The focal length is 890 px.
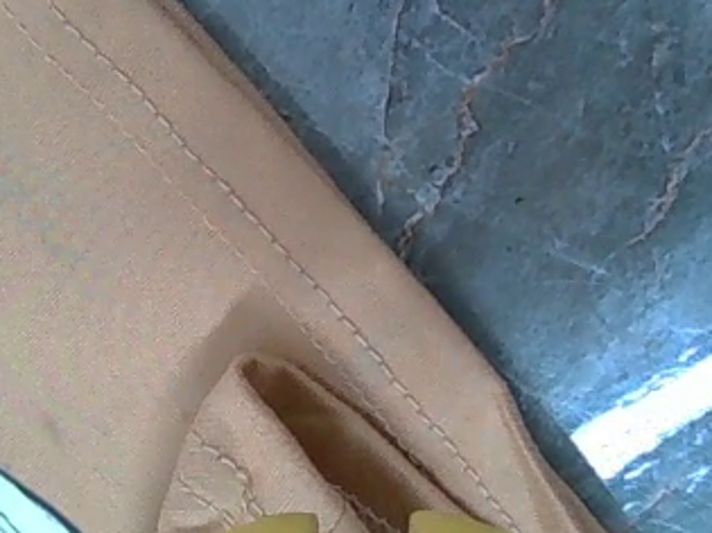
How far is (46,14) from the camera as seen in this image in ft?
0.38

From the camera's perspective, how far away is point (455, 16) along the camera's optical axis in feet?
0.35

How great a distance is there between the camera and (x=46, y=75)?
119 millimetres

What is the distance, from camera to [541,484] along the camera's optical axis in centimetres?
12.4

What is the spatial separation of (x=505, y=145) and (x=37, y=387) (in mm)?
83

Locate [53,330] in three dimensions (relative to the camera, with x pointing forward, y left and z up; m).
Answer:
(0.136, 0.046, -0.010)

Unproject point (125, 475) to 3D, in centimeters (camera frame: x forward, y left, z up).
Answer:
(14.3, 3.7, -3.3)

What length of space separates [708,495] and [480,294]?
43 mm

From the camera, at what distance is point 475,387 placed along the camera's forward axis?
0.12 meters

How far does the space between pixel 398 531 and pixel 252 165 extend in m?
0.06

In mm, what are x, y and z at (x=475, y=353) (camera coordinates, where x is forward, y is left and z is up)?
(121, -16, -12)

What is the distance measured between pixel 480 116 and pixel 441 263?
0.068ft

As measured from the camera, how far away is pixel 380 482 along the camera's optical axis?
0.13m

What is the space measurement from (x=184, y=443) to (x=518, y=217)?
6.3 centimetres

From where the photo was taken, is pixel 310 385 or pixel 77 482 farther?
pixel 77 482

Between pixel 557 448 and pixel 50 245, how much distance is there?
3.10 inches

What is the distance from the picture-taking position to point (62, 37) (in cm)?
11.6

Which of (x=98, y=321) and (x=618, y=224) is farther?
(x=98, y=321)

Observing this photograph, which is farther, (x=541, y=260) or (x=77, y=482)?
(x=77, y=482)

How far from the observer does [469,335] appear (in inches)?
4.80

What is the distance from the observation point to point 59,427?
0.14 metres
